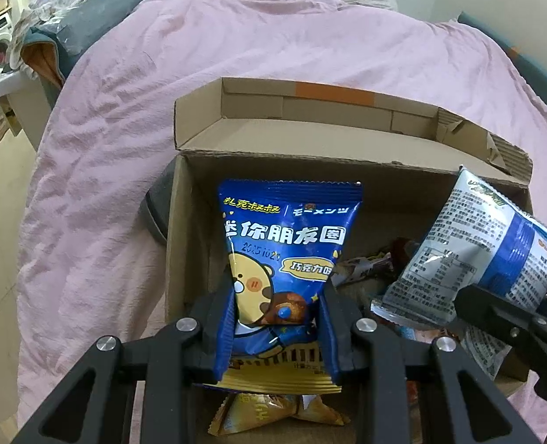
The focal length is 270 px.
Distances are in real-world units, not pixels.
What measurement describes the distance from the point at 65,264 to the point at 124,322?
0.339 ft

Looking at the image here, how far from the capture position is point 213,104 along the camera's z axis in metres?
0.238

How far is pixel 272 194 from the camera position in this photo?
131 mm

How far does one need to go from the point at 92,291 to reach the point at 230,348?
0.704 feet

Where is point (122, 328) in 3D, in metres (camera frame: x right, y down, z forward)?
(-0.140, 0.102, 0.212)

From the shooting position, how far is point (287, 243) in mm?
114

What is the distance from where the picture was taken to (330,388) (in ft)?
0.330

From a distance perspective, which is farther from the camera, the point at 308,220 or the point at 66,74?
the point at 66,74

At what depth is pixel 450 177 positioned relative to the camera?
0.510ft

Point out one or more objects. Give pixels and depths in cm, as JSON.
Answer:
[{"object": "blue packet", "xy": [288, 248], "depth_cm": 11.3}]

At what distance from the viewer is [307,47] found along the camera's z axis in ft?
1.839

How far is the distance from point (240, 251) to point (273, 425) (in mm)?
140

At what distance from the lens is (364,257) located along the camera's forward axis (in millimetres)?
218

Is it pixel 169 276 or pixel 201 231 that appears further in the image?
pixel 201 231

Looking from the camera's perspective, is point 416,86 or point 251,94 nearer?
point 251,94

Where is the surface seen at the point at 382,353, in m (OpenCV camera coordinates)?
(0.031, 0.038, 0.066)

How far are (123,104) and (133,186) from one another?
0.452ft

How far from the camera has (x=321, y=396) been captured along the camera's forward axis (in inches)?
6.02
